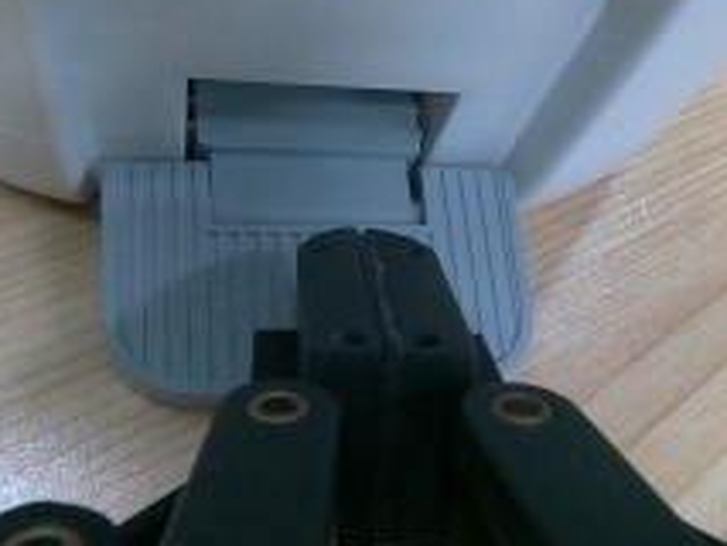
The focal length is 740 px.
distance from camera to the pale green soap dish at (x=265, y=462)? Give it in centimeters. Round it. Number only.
no pale green soap dish visible
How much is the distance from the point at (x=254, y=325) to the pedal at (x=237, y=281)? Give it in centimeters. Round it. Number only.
1
